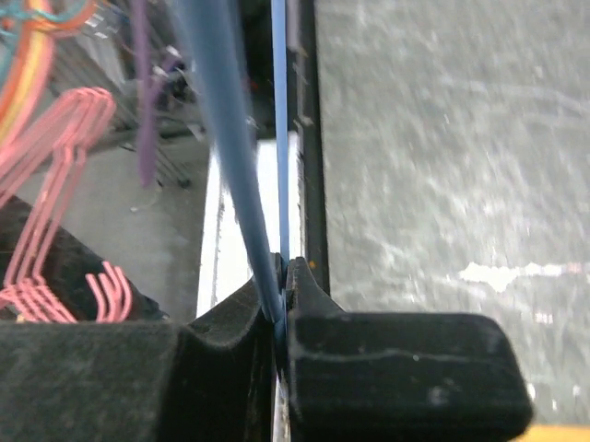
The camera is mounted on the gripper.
How far does the camera sit from the spot at pixel [451, 102]? No need to be exact.
Around 14 inches.
Which one is farther, camera-wise: the spot at pixel [566, 308] or the spot at pixel [38, 172]?
The spot at pixel [38, 172].
Looking at this photo, what's the depth of the spot at pixel [512, 401]? No need to be exact.
Around 1 inch.
How far from the camera would you say the spot at pixel [405, 216] is? No need to be exact.
Around 12 inches.
Find the distance between the spot at pixel [348, 146] and the camera. No need to be exact.
Around 14 inches.
How far is it from the spot at pixel [38, 172] over to the spot at pixel [512, 401]? No need to be exact.
Around 18 inches.
